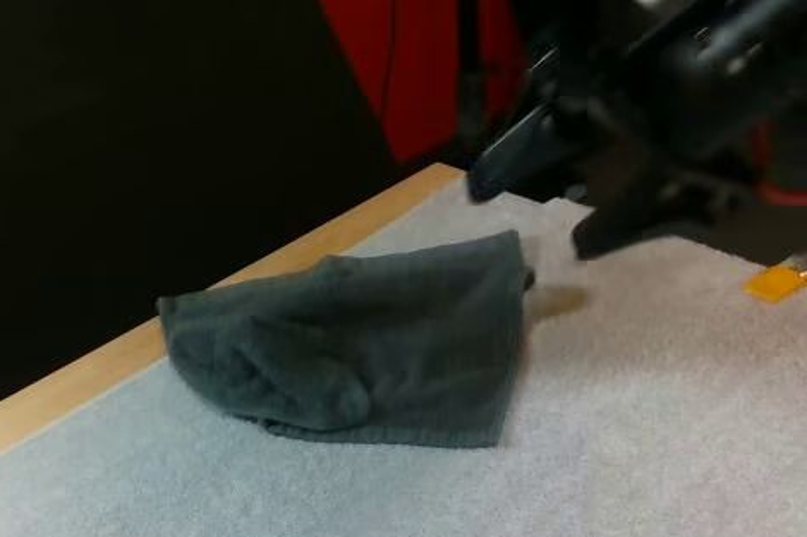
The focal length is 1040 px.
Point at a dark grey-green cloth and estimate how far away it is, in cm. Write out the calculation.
Location: (392, 347)
Endpoints: (186, 381), (519, 336)
Apparent span = √((519 − 186)² + (381 − 336)²) = 336 px
Actual span ≈ 22.3 cm
Depth = focal length × actual span ÷ apparent span = 1040 × 22.3 ÷ 336 = 69.0 cm
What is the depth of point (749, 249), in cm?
74.5
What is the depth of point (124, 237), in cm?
111.9
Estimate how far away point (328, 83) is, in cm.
120.4
